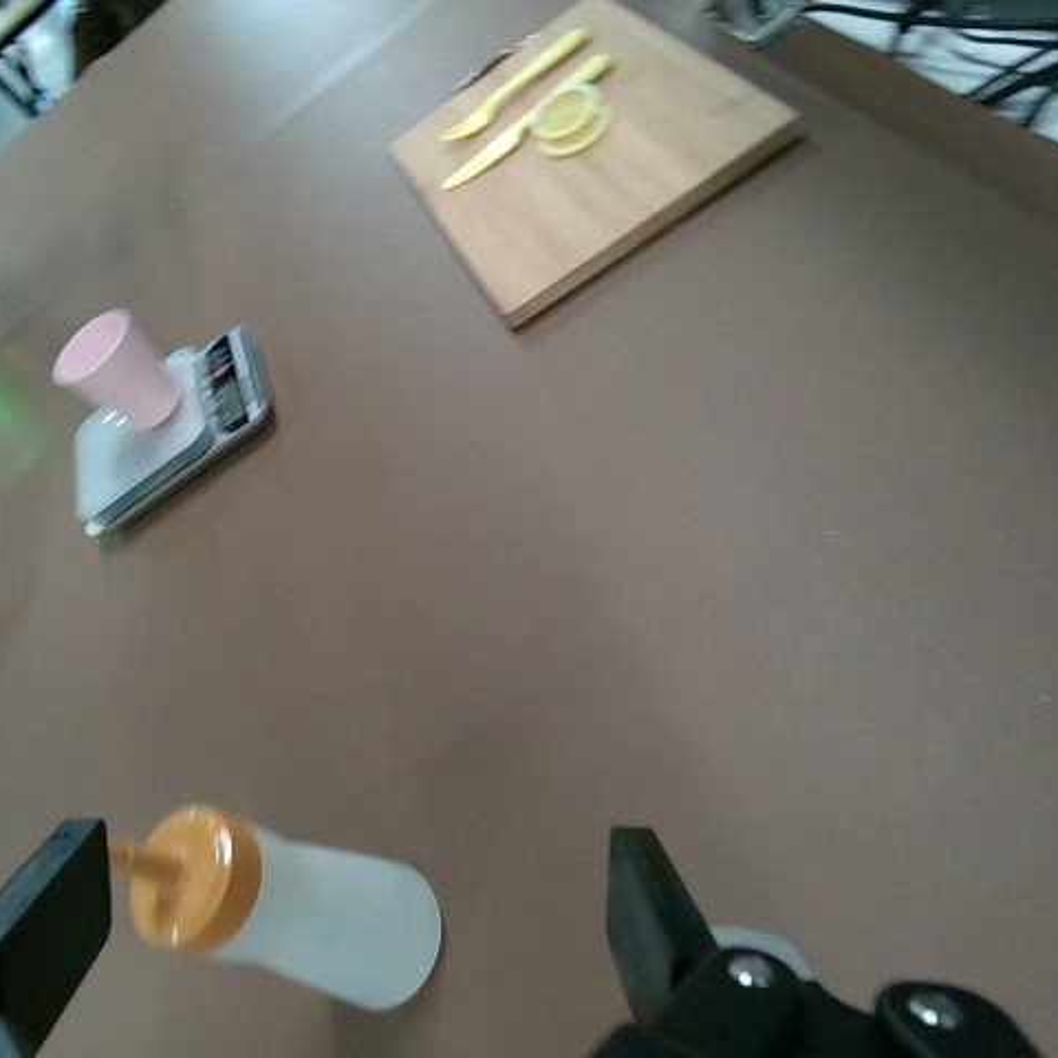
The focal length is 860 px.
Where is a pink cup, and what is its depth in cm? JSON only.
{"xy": [111, 362], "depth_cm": 68.5}
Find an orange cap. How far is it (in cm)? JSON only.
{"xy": [199, 913], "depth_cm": 31.6}
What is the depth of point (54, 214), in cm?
130.1
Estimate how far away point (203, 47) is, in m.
1.359
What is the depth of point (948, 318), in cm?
45.9
